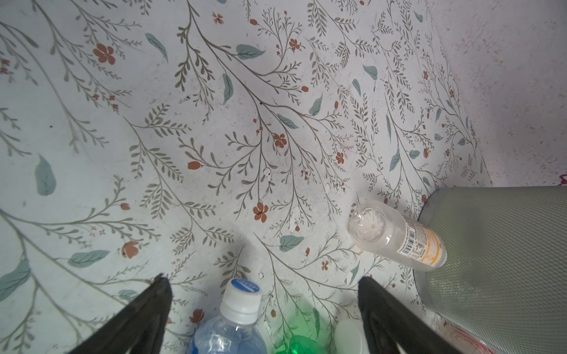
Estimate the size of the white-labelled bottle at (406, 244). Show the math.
Actual size ≈ 13.6 cm
Edges: (351, 215), (443, 264)
Apparent size = sqrt((443 - 351)^2 + (264 - 215)^2) = 104 px
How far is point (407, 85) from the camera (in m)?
0.323
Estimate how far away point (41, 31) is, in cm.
13.7
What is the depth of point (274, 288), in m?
0.213
